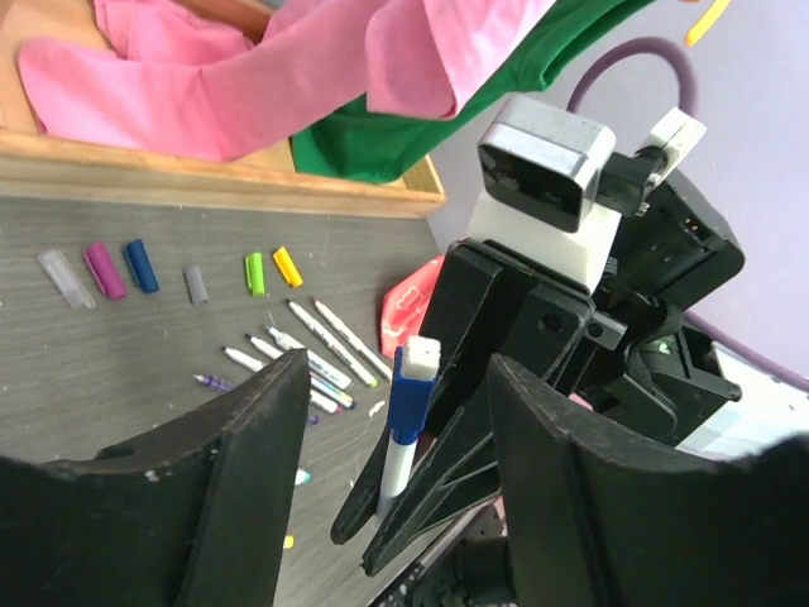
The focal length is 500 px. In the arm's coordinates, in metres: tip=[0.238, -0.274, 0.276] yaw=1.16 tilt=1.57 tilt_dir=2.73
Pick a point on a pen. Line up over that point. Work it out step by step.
Pen: at (305, 316)
Where the gripper would land: (397, 361)
Gap right in the picture ≈ 0.137 m (measured in the arm's xy plane; from this camera angle, the point appears left of the landing spot)
Gap up in the picture ≈ 0.220 m
Picture right, in the arm's axes = (cos(yaw), sin(yaw)) = (cos(1.16), sin(1.16)) = (0.399, 0.917)
Picture up, in the arm's axes = (-sin(yaw), cos(yaw)) = (-0.917, 0.399)
Move = gap right × picture right + gap up × picture up = 0.137 × (0.399, 0.917) + 0.220 × (-0.917, 0.399) = (-0.147, 0.213) m
Goal = tip + move = (0.238, -0.274) + (-0.147, 0.213) = (0.091, -0.061) m
Length of the move = √((-0.147)² + 0.213²) = 0.259 m
Lined up before moving (within 0.02 m)? 0.259 ≥ 0.02, so no
